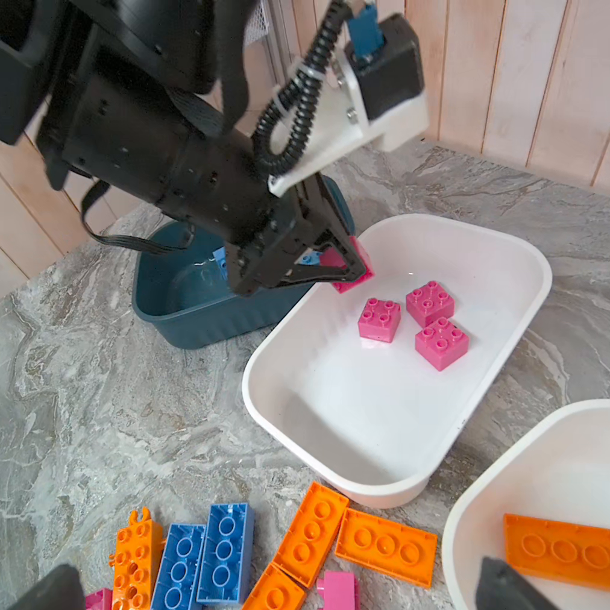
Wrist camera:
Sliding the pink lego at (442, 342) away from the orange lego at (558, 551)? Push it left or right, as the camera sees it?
left
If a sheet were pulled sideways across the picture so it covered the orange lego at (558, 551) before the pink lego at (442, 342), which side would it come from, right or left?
right
